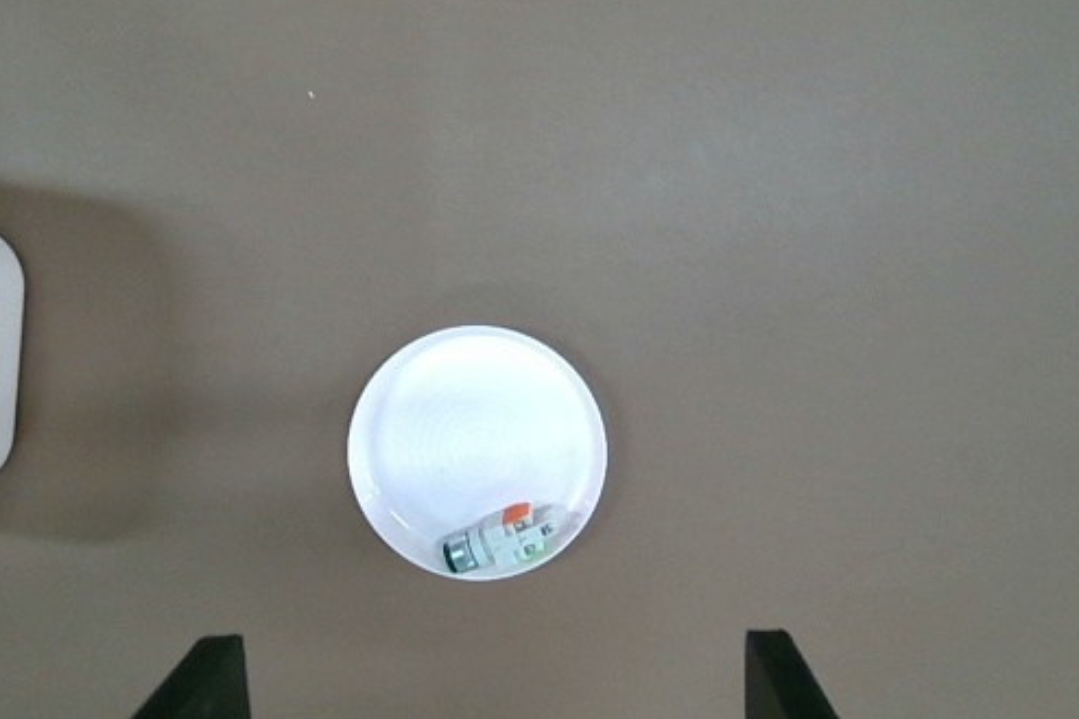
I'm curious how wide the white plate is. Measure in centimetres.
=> About 18.1 cm across.
